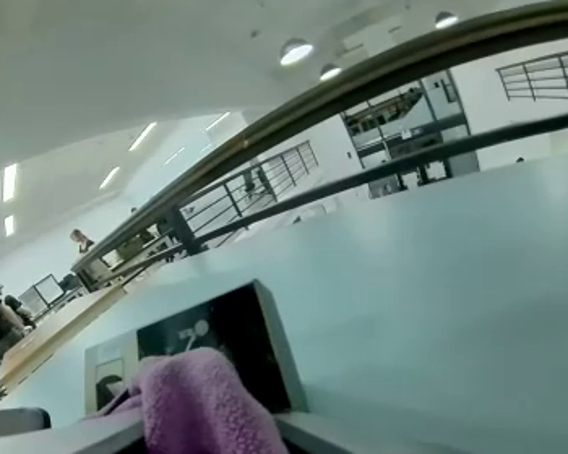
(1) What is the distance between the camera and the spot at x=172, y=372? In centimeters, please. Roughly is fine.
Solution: 7cm
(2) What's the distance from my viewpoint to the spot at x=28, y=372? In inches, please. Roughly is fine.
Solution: 22in
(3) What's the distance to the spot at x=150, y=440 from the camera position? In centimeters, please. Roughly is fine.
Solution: 5cm
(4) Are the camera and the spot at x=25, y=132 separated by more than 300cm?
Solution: nope
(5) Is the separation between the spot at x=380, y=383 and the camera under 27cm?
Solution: yep
